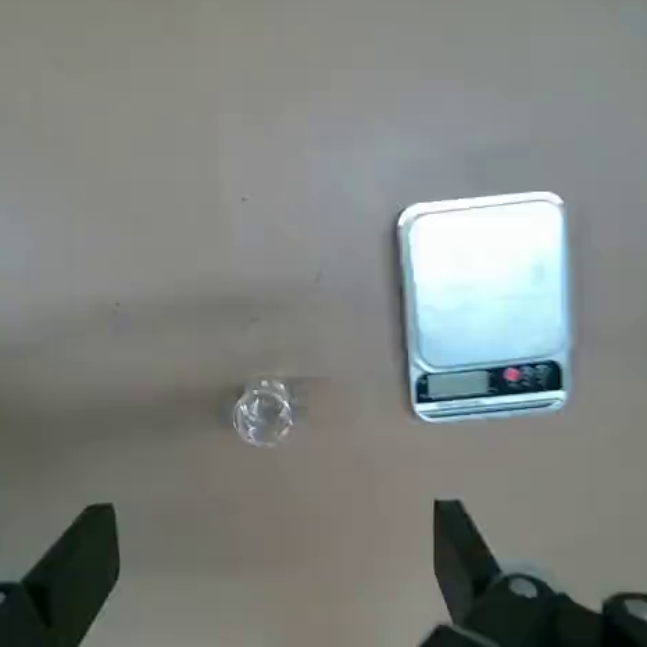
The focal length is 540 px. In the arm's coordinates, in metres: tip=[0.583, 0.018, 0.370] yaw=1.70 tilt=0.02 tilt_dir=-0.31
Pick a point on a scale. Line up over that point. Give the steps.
Scale: at (482, 258)
Going straight down, the gripper lands at: (304, 324)
Error right in the picture ≈ 0.157 m
Error up in the picture ≈ 0.062 m
Picture right, in the arm's axes = (cos(yaw), sin(yaw)) = (cos(1.70), sin(1.70)) = (-0.129, 0.992)
Picture up, in the arm's axes = (-sin(yaw), cos(yaw)) = (-0.992, -0.129)
Move = error right * picture right + error up * picture up = 0.157 * (-0.129, 0.992) + 0.062 * (-0.992, -0.129) = (-0.082, 0.148) m
New position = tip + move = (0.583, 0.018) + (-0.082, 0.148) = (0.501, 0.166) m
Length of the move = sqrt((-0.082)^2 + 0.148^2) = 0.169 m
Lined up before the move (within 0.02 m)? 0.169 >= 0.02, so no
